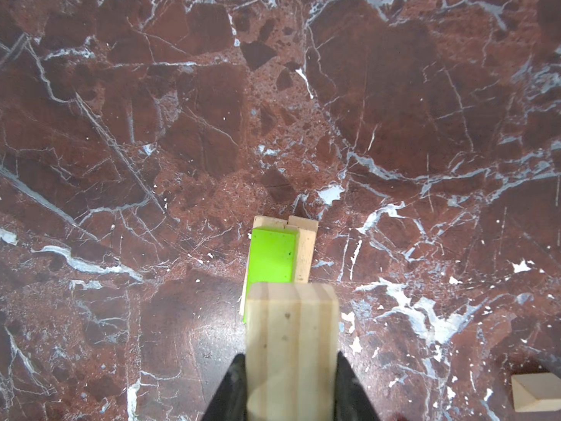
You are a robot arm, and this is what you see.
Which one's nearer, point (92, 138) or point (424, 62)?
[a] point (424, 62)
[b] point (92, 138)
[a] point (424, 62)
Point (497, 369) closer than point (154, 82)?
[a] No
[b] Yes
[b] Yes
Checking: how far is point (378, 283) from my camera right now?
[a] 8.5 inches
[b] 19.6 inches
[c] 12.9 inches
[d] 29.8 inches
[a] 8.5 inches
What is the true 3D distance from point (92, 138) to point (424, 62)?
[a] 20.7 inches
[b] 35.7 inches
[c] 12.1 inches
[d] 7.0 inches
[c] 12.1 inches
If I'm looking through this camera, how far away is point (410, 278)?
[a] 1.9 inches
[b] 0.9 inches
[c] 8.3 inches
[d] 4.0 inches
[c] 8.3 inches
